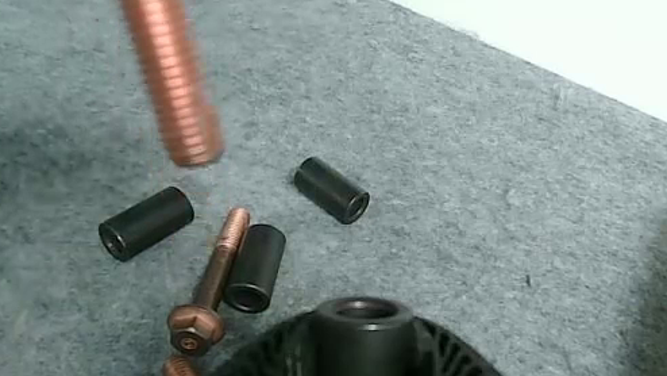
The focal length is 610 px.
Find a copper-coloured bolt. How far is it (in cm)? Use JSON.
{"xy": [195, 322], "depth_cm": 21.4}
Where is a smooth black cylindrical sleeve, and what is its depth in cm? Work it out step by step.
Location: (165, 213)
Endpoints: (136, 205), (157, 243)
Size in pixels = sqrt((157 - 136)^2 + (243 - 205)^2) = 43 px
True size ≈ 1.7 cm
Distance from the camera = focal length * true size / size in pixels = 610 * 1.7 / 43 = 24.1 cm
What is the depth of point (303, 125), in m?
0.338
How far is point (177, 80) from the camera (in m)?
0.091
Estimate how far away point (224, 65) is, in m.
0.366
